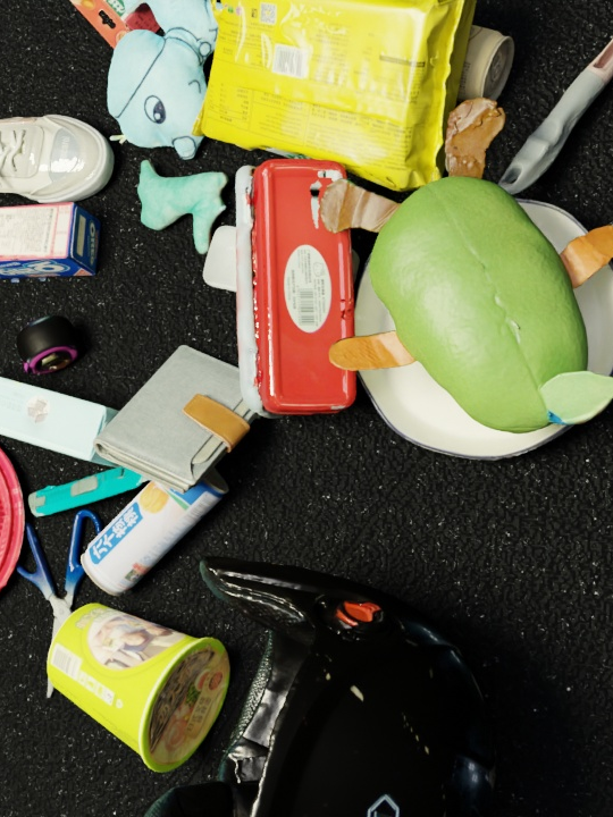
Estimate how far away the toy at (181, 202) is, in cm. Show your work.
Opposite edges: (137, 193), (225, 207)
True size ≈ 8.1 cm
Apparent size = √((225 − 137)² + (207 − 193)²) = 89 px
Focal length ≈ 1040 px
Depth = focal length × true size ÷ apparent size = 1040 × 8.1 ÷ 89 = 94.7 cm
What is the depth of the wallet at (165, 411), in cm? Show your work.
Opposite edges: (232, 364), (133, 471)
True size ≈ 12.1 cm
Apparent size = √((232 − 133)² + (471 − 364)²) = 146 px
Depth = focal length × true size ÷ apparent size = 1040 × 12.1 ÷ 146 = 86.2 cm
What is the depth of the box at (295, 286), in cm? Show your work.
Opposite edges: (293, 158), (300, 415)
True size ≈ 20.7 cm
Apparent size = √((300 − 293)² + (415 − 158)²) = 257 px
Depth = focal length × true size ÷ apparent size = 1040 × 20.7 ÷ 257 = 83.8 cm
